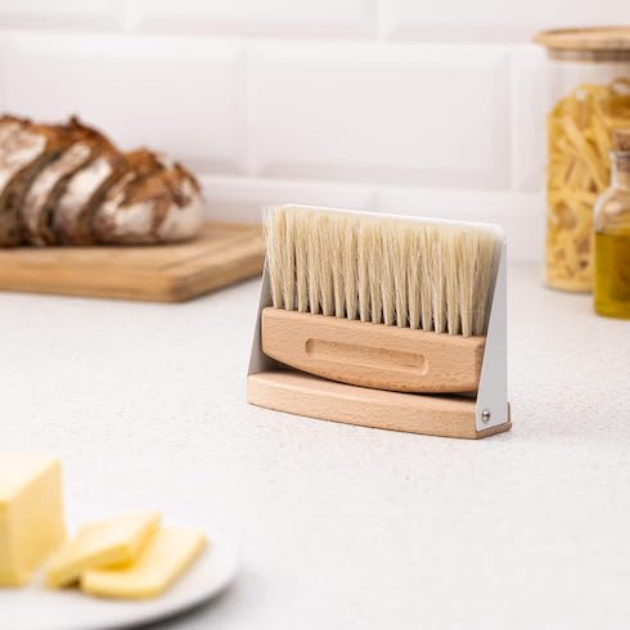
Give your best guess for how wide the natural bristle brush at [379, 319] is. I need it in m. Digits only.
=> 0.15
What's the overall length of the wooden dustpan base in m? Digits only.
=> 0.16
